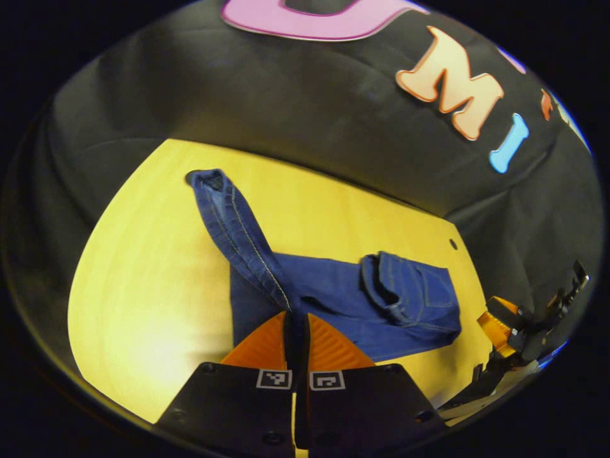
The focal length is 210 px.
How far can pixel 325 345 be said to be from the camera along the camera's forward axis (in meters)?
0.096

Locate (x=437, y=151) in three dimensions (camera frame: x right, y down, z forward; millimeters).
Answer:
(326, -216, 389)

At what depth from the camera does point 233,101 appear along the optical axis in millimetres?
301

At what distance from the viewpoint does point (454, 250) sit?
0.583 metres

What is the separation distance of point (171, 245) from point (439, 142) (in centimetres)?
57.7

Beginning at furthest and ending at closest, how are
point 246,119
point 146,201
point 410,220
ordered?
point 410,220
point 246,119
point 146,201

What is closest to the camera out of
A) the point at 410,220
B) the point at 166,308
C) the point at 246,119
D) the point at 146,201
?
the point at 166,308

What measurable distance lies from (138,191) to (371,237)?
18.45 inches

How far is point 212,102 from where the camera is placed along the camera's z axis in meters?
0.296

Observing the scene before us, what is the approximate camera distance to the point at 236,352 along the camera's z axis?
8.3 cm

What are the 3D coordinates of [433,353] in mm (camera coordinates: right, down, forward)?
(256, 278, 270)

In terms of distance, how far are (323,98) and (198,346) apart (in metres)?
0.477

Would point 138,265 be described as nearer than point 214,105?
Yes

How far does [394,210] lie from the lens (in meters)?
0.543

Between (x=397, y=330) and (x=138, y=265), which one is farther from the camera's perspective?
(x=397, y=330)

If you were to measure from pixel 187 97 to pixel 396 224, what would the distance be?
59.2 centimetres

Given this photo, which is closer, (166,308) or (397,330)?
(166,308)

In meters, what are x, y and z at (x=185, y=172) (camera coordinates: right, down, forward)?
(-0.231, -0.125, 0.331)

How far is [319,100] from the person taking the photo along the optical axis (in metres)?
0.311

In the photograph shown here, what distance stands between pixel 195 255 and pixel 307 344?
213 millimetres

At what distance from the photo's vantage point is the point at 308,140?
1.323ft

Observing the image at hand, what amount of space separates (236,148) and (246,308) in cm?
39.7

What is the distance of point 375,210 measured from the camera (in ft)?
1.617
